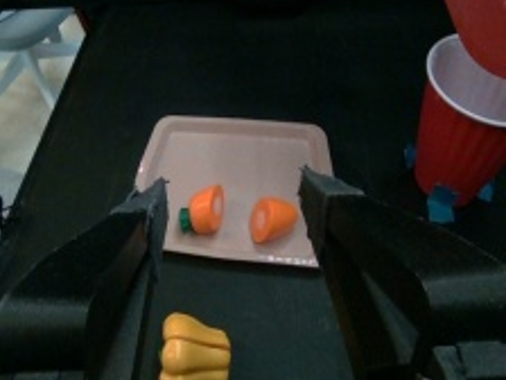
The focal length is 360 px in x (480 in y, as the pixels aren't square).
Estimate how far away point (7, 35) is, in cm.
131.4
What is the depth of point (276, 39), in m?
0.56
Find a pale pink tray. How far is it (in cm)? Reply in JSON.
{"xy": [251, 159], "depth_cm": 41.8}
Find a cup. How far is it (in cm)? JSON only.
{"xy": [461, 148], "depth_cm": 29.8}
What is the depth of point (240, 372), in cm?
28.8
